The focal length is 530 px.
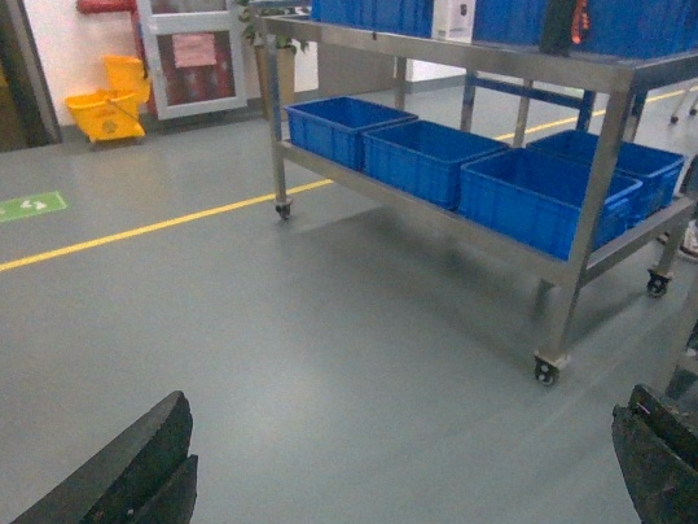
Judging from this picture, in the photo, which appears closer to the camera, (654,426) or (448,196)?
(654,426)

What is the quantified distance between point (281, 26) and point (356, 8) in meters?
0.349

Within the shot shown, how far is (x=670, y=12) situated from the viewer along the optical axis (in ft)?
4.123

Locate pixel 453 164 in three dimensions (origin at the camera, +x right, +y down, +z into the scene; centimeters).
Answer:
(32.7, -30.4, 163.2)

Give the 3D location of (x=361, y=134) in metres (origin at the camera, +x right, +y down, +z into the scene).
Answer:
(0.049, -0.470, 1.946)

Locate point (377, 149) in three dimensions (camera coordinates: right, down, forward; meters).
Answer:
(0.104, -0.401, 1.888)

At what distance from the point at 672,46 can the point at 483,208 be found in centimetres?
62.1

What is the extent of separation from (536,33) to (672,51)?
347 millimetres

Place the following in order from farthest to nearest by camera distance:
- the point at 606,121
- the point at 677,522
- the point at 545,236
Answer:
the point at 545,236 → the point at 606,121 → the point at 677,522

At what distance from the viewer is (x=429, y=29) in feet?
5.439

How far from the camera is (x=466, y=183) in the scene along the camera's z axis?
1.603 m

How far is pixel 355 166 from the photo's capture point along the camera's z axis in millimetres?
2027

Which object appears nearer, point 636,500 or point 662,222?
point 636,500

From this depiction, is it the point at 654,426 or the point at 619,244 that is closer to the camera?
the point at 654,426

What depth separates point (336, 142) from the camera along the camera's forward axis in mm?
2069

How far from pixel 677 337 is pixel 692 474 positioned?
1.387m

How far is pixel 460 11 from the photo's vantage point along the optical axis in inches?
60.38

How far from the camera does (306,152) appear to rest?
222.5cm

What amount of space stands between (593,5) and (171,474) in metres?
1.629

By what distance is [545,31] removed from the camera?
1.300 metres

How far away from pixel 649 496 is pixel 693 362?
1.404 m

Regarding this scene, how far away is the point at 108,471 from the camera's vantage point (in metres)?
0.076

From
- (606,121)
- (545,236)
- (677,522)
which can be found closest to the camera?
(677,522)
